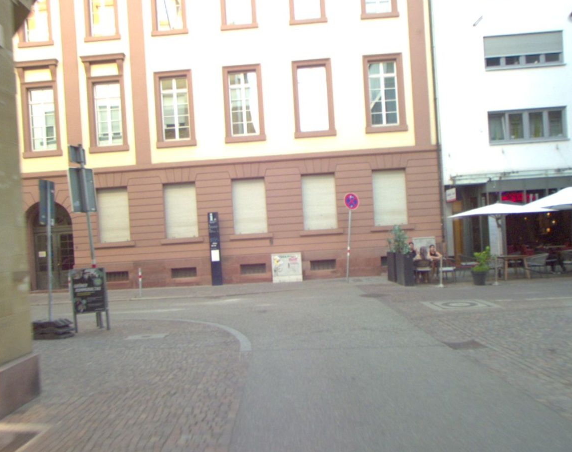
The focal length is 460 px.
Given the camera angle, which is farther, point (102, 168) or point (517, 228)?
point (517, 228)

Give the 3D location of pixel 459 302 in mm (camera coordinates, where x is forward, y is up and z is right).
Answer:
(11052, -1858, 4102)

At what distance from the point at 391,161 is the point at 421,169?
120 centimetres

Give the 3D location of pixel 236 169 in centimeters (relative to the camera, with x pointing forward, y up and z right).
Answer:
(1774, 217, -198)

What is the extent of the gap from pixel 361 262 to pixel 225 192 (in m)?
5.90

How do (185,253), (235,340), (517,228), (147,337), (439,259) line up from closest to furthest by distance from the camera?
(235,340) → (147,337) → (439,259) → (185,253) → (517,228)

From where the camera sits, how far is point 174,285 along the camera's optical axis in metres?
17.6

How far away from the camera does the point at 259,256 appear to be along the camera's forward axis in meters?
17.6

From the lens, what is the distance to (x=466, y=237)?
1906 cm

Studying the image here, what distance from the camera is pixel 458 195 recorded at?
16700mm

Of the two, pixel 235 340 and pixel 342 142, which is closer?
pixel 235 340

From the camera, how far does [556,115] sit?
727 inches

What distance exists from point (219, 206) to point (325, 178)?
425 cm

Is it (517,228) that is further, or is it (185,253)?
(517,228)

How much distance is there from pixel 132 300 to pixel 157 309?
110 inches

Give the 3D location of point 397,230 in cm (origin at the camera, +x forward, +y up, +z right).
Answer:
(1763, -22, 418)

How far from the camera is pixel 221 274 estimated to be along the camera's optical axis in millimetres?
17384

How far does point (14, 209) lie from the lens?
460 centimetres

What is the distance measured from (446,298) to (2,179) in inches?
410

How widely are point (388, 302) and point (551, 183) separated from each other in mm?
10348

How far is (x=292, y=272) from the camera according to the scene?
1727cm

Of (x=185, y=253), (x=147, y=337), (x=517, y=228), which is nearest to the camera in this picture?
(x=147, y=337)

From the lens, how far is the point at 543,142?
1774 centimetres
